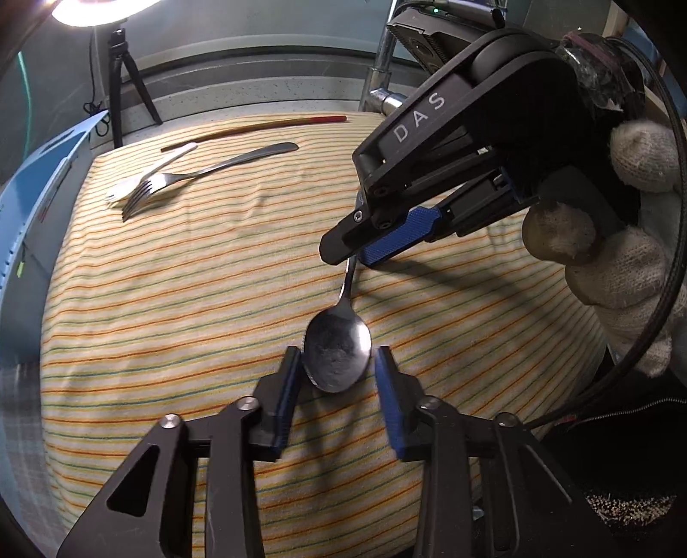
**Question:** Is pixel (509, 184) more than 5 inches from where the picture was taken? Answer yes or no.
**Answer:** No.

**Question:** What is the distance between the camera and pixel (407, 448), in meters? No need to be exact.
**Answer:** The camera is separated from pixel (407, 448) by 0.06 meters.

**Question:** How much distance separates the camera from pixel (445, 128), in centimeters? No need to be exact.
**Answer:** The z-distance from the camera to pixel (445, 128) is 6 centimeters.

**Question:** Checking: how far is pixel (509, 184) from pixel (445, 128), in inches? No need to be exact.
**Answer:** From pixel (509, 184) to pixel (445, 128) it is 2 inches.

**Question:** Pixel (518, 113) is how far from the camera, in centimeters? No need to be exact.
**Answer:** Pixel (518, 113) is at a depth of 5 centimeters.

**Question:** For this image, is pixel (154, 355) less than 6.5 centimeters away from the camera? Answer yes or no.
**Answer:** No.

